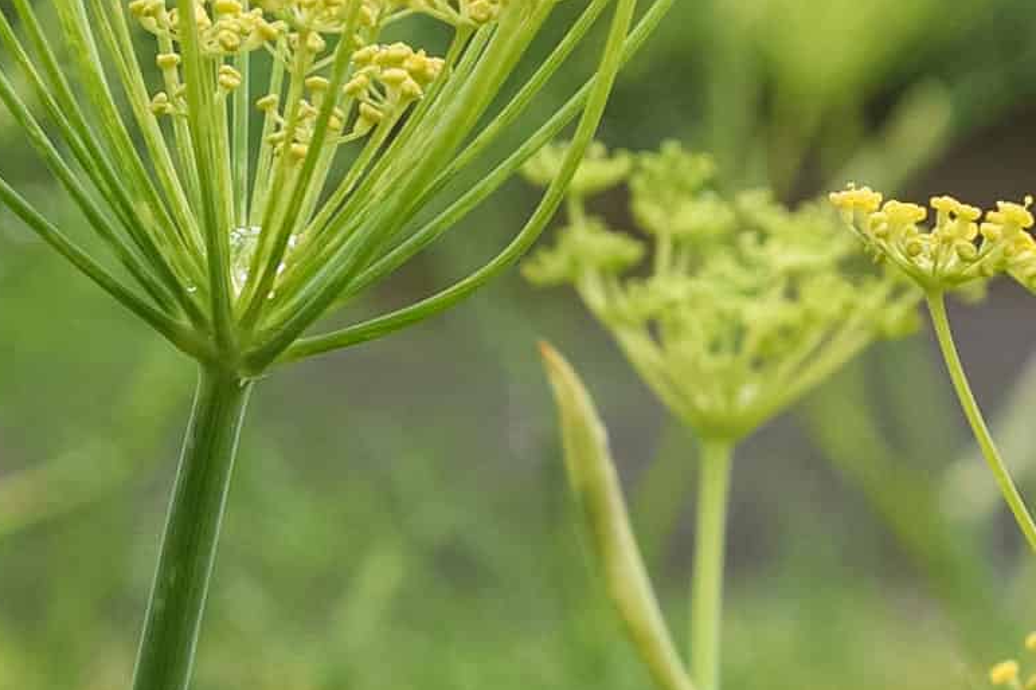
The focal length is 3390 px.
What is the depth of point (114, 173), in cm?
19.4
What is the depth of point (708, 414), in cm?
23.0
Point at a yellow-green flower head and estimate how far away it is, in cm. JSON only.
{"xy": [723, 293], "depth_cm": 23.4}
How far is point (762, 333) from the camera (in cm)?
23.1
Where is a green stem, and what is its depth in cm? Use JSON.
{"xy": [708, 568], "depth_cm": 22.1}
